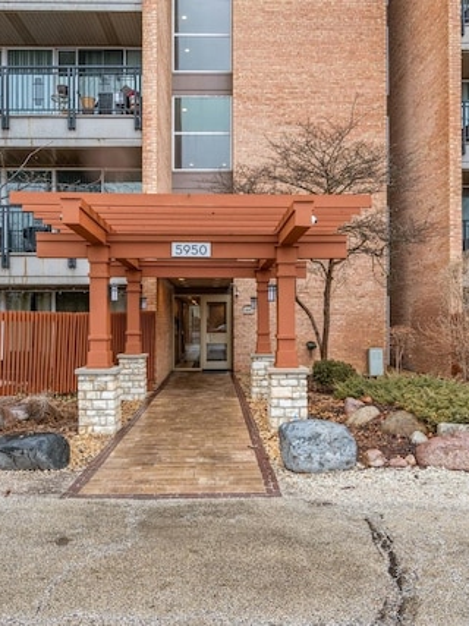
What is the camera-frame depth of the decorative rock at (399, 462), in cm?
634.8
